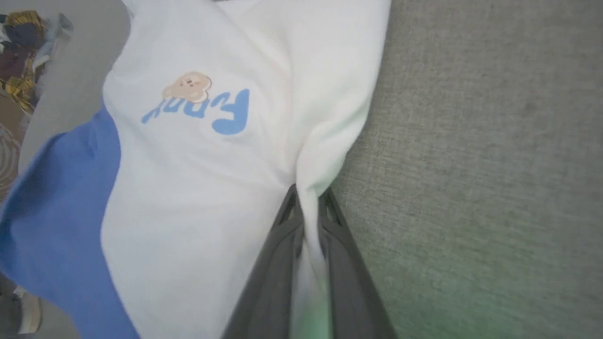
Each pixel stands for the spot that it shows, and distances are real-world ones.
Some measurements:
From the point at (414, 241), how far is the point at (546, 100)? No need to be exact. Use a full sentence.
A string stretched from the point at (414, 241) to the point at (546, 100) would measure 7 cm.
Verify: the point at (546, 100) has smaller depth from the camera than the point at (442, 33). Write 1 for yes and 0 for no.
1
Give the depth of the point at (492, 244) relative to the camera. No need to be exact. Tell me briefly.
The depth at the point at (492, 244) is 8 cm.
How much is the distance from the point at (442, 33) to the point at (406, 240)? No need to be exact. Use a full sentence.
Between the point at (442, 33) and the point at (406, 240), the distance is 9 cm.
Based on this photo, what's the distance between the point at (492, 244) and the point at (554, 62)? No need to be exact. Use a full sentence.
The distance of the point at (492, 244) from the point at (554, 62) is about 7 cm.
